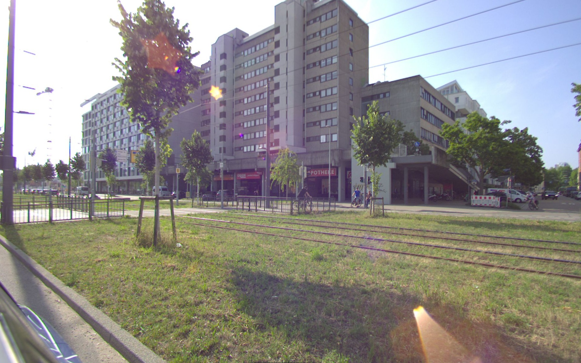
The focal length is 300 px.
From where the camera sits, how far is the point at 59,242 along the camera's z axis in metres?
7.59

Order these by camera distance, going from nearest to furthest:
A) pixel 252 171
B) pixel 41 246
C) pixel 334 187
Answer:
pixel 41 246, pixel 334 187, pixel 252 171

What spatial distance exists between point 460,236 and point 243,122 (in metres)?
64.3

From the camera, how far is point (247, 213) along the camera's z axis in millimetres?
18732

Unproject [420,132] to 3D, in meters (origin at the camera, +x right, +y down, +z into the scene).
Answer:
(23.50, -8.09, 52.80)

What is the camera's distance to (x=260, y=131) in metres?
66.5

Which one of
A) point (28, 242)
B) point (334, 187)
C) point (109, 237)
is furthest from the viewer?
point (334, 187)

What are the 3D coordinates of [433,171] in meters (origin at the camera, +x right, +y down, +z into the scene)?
(19.63, -1.18, 40.12)

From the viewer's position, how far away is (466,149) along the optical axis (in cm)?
3002

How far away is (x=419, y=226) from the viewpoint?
39.8 feet

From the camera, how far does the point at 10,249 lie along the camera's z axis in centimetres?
680

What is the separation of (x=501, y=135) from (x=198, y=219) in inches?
1209

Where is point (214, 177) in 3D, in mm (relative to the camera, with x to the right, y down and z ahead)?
(-13736, -556, 58236)

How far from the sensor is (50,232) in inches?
374

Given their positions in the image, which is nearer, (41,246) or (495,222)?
(41,246)

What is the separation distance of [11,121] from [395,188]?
4277 cm

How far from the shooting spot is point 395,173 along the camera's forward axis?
164 ft

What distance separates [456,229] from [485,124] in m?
24.8

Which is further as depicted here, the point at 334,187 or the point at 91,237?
the point at 334,187

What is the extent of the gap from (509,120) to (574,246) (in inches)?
1209

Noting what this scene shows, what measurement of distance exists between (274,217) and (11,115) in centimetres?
1249

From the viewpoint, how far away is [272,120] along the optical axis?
2514 inches
